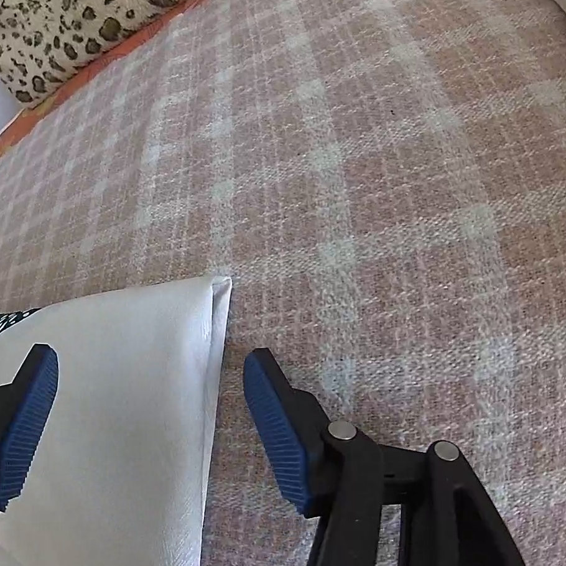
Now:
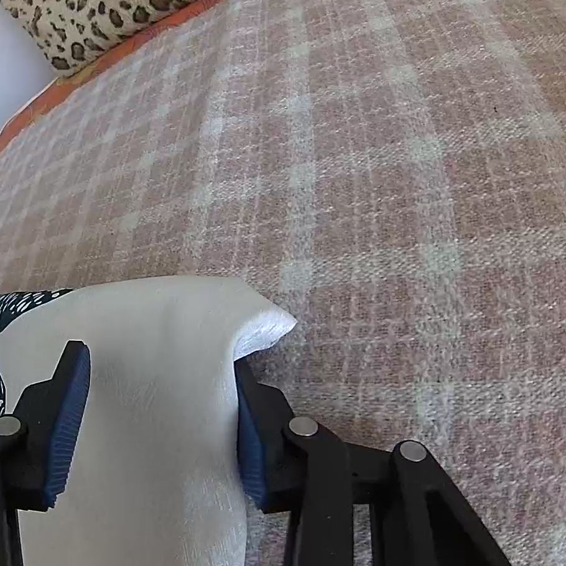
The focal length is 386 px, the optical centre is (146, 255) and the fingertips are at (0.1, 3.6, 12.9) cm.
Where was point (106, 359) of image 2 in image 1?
[72, 366]
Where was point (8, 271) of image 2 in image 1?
out of view
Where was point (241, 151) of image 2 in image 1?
[174, 175]
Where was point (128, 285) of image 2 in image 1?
[88, 299]
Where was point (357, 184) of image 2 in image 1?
[267, 196]
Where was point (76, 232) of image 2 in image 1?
[45, 257]
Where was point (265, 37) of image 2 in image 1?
[198, 63]
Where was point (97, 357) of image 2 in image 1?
[64, 364]
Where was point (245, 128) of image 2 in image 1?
[178, 153]
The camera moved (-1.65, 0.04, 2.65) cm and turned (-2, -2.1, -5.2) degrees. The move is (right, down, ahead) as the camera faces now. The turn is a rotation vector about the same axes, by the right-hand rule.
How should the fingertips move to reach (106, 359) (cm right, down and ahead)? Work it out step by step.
Same point in image 1: (72, 366)
Lens distortion: too large to triangulate
Depth by eye ≈ 12.4 cm
Right of the camera = (x - centre x) × depth / focal length = (106 - 146) × 12.4 / 386 = -1.3 cm
Down from the camera = (y - centre y) × depth / focal length = (359 - 255) × 12.4 / 386 = 3.3 cm
Offset = (right, down, depth) - fingertips = (-1.3, 3.3, 12.4) - (0.1, 3.6, 12.9) = (-1.4, -0.3, -0.5) cm
Would closing now pinch that exact spot? yes
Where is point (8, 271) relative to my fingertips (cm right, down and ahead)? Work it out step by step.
Same point in image 1: out of view, so can't triangulate
Depth by eye ≈ 28.2 cm
Right of the camera ≈ -10.6 cm
Down from the camera ≈ 1.2 cm
Offset = (right, down, depth) - fingertips = (-10.6, 1.2, 28.2) - (0.1, 3.6, 12.9) = (-10.7, -2.4, 15.3) cm
Would closing now pinch that exact spot? no
